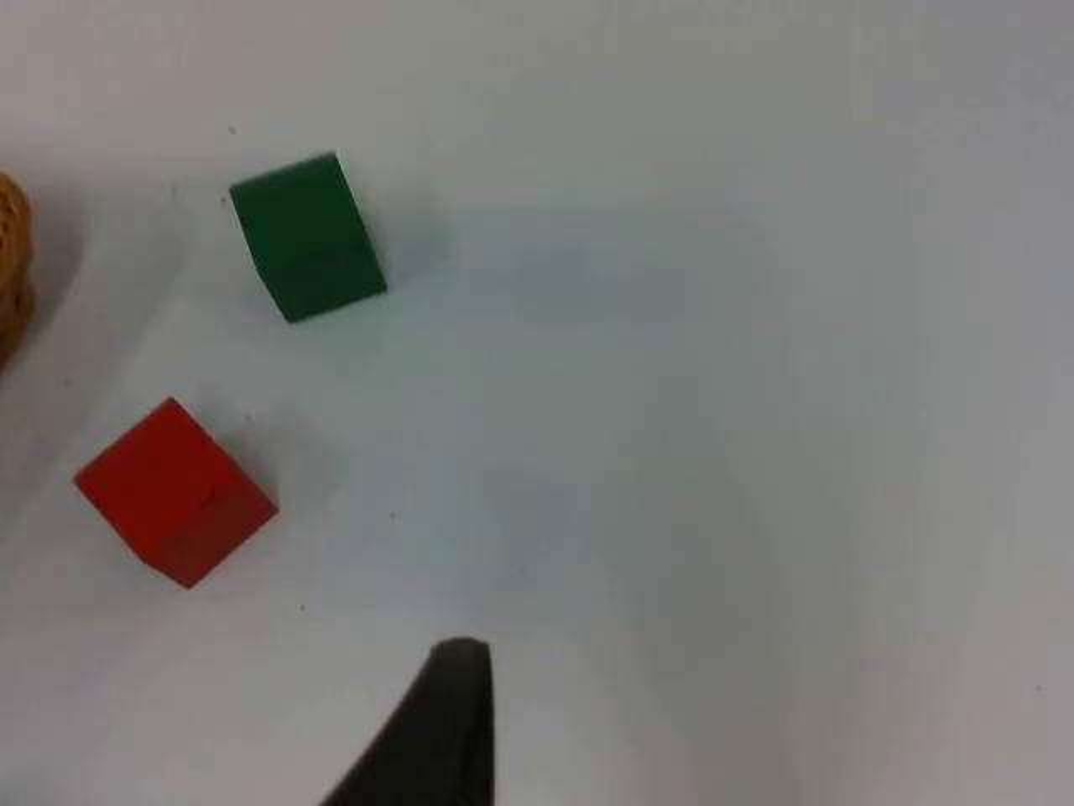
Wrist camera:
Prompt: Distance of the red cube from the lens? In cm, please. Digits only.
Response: 39.8

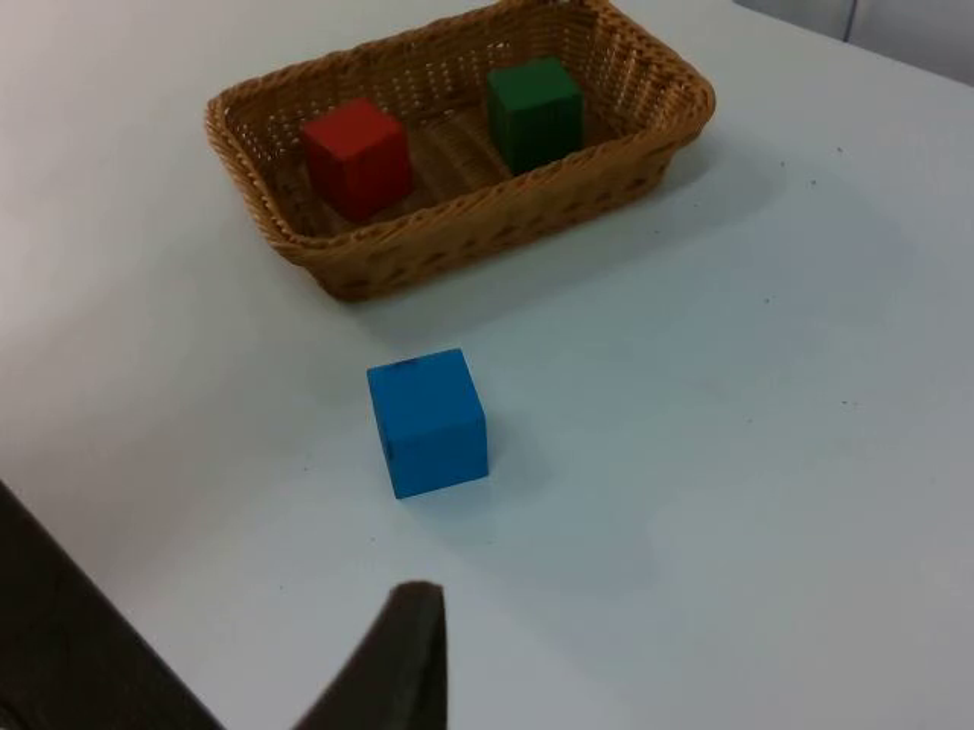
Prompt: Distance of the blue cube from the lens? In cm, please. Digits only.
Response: 44.1

